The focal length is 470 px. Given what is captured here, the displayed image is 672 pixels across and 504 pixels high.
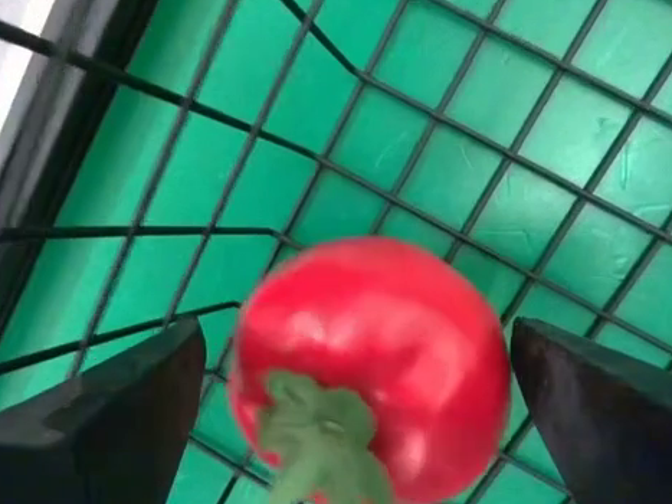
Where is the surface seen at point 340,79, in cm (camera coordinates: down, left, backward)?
(-5.4, -0.1, -14.6)

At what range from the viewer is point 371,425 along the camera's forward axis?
81mm

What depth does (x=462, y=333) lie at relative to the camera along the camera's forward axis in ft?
0.287

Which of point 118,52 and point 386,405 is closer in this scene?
point 386,405

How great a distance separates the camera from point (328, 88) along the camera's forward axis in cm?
14.7

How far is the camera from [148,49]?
0.152 meters

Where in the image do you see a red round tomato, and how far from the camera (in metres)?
(367,367), 0.082 metres

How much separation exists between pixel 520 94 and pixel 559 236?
0.145 feet

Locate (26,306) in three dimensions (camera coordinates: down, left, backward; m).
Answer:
(0.020, 0.117, -0.171)

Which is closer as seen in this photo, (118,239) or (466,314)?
(466,314)

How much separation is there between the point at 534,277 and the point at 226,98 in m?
0.113

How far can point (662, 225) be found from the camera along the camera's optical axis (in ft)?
0.457

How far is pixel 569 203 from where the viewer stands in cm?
14.3

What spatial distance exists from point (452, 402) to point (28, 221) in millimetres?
145

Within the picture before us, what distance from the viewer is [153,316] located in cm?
16.8

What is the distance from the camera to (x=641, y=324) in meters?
0.142

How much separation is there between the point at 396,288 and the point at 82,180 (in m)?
0.126

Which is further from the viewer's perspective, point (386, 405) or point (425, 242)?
point (425, 242)
